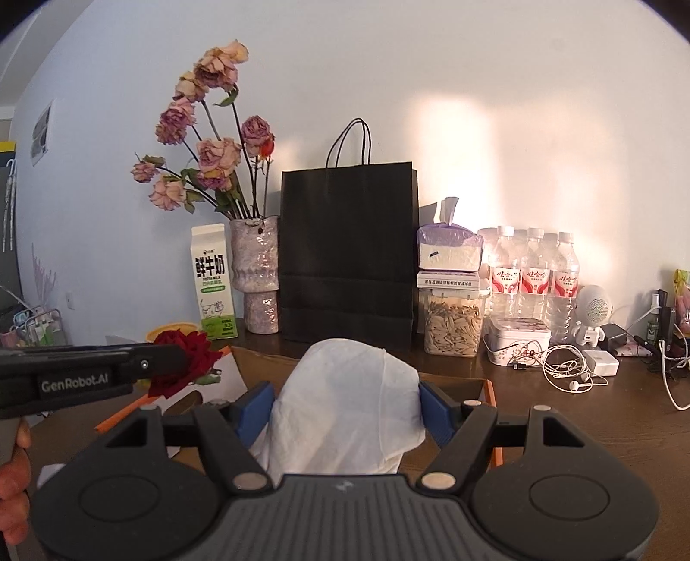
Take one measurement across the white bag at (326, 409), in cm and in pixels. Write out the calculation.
True span ≈ 6.1 cm
Edge pixels: (270, 415), (420, 400)
Span in the image = sqrt((420 - 270)^2 + (415 - 400)^2) = 151 px
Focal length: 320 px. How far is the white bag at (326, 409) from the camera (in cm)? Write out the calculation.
Distance = focal length * true span / span in the image = 320 * 6.1 / 151 = 12.9 cm
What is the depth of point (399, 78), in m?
0.515
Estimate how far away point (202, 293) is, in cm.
58.9
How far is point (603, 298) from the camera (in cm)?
45.7
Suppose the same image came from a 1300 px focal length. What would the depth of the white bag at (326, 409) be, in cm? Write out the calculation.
Distance = focal length * true span / span in the image = 1300 * 6.1 / 151 = 52.5 cm
